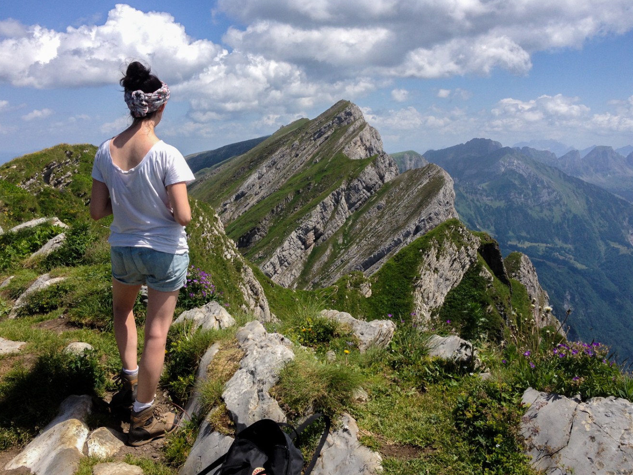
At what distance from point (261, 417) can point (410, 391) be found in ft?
7.42

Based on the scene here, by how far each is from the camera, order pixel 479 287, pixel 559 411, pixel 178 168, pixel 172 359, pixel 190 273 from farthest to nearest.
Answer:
pixel 479 287 → pixel 190 273 → pixel 172 359 → pixel 559 411 → pixel 178 168

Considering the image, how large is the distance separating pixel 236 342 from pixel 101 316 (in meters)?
3.28

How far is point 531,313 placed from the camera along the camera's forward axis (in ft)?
22.9

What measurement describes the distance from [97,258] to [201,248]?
19063mm

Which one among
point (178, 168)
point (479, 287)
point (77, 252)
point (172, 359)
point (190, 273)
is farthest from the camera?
point (479, 287)

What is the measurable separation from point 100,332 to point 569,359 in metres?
7.57

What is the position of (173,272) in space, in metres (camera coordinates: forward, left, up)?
(4.32, 1.53, -0.37)

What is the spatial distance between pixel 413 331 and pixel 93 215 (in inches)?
220

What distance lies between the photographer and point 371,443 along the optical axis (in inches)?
184

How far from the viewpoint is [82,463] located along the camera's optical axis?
13.2ft

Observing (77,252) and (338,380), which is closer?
(338,380)

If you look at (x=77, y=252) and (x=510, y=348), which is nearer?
(x=510, y=348)

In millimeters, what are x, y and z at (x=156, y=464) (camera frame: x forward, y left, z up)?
(4401, 1727, -2456)

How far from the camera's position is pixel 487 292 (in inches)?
2747

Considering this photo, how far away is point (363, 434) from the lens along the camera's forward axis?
15.9ft

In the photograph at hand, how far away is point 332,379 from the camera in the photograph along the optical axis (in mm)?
5157

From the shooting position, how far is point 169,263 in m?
4.25

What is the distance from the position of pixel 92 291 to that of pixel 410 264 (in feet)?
198

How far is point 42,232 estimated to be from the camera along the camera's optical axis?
12727mm

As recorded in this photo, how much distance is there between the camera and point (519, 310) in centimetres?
6786

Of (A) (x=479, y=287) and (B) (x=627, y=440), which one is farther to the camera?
(A) (x=479, y=287)

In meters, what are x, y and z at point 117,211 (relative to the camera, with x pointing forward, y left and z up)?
(4.16, 2.05, 0.27)
